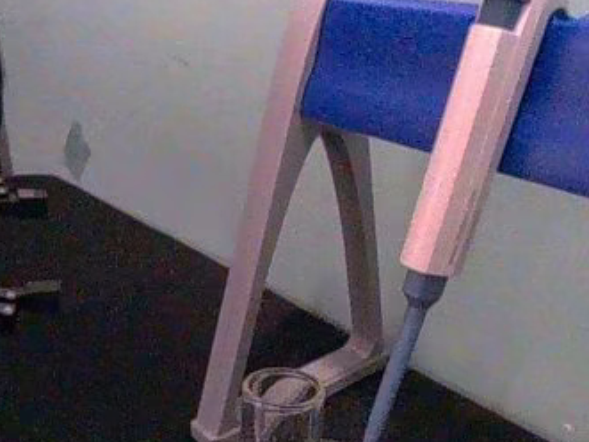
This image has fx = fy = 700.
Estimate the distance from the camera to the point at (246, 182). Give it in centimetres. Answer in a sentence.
The z-distance from the camera to the point at (246, 182) is 62.8 centimeters.
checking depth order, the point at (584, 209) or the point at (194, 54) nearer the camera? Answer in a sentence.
Checking the point at (584, 209) against the point at (194, 54), the one with less depth is the point at (584, 209).
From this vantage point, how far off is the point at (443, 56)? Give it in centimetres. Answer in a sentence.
The camera is separated from the point at (443, 56) by 32.4 centimeters.
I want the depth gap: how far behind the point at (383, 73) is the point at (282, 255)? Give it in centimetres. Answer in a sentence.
In this image, the point at (282, 255) is behind the point at (383, 73) by roughly 26.8 centimeters.
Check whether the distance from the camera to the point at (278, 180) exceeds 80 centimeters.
no
